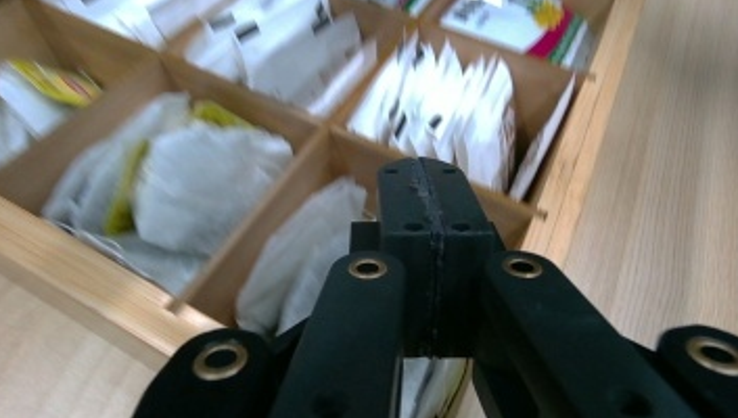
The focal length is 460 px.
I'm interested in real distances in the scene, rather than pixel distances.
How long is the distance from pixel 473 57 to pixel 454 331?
0.126 metres

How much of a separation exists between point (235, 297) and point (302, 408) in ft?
0.276

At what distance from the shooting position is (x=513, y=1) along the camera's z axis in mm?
201

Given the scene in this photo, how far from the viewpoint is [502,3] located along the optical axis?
0.201 meters

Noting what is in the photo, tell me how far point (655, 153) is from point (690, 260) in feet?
0.222

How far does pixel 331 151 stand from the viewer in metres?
0.149

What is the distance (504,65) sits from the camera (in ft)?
0.565

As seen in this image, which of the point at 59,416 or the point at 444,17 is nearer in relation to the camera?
the point at 59,416

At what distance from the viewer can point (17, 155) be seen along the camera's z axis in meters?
0.133

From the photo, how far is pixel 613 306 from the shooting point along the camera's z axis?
0.631 feet

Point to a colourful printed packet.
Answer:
[511, 15]

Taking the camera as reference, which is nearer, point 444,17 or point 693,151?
point 444,17

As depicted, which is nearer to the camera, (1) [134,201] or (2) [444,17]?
(1) [134,201]

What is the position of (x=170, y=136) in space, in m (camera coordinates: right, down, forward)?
(-0.061, -0.022, 0.142)

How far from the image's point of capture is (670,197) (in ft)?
0.748

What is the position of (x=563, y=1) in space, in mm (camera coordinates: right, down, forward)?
(92, -98, 210)

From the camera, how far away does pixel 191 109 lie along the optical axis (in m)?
0.158

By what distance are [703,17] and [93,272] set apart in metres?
0.415
